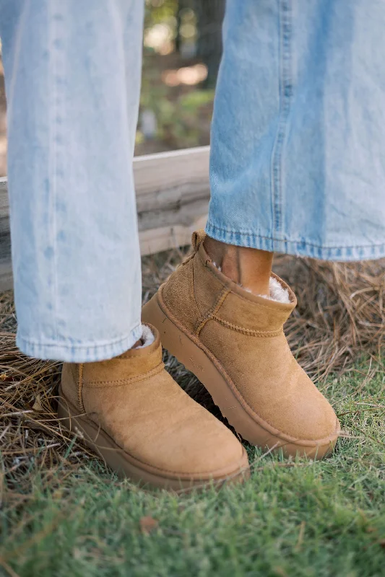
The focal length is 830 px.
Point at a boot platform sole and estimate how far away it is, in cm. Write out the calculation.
Location: (133, 463)
Opposite edges: (58, 417), (243, 480)
Span in the image = √((243 − 58)² + (480 − 417)²) = 195 px
Actual span ≈ 19.5 cm
Distance = focal length × actual span / span in the image = 830 × 19.5 / 195 = 83.0 cm
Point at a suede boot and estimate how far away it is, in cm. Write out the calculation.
Location: (242, 356)
Opposite edges: (175, 272), (322, 456)
Span in the image = √((322 − 175)² + (456 − 272)²) = 236 px
Actual span ≈ 25.4 cm
Distance = focal length × actual span / span in the image = 830 × 25.4 / 236 = 89.3 cm
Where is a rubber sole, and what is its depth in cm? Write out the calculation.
Location: (227, 388)
Opposite edges: (141, 310), (318, 459)
Span in the image = √((318 − 141)² + (459 − 310)²) = 231 px
Actual span ≈ 25.3 cm
Distance = focal length × actual span / span in the image = 830 × 25.3 / 231 = 90.9 cm
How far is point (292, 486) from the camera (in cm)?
79.3
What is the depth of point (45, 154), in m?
0.748
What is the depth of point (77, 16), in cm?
74.3
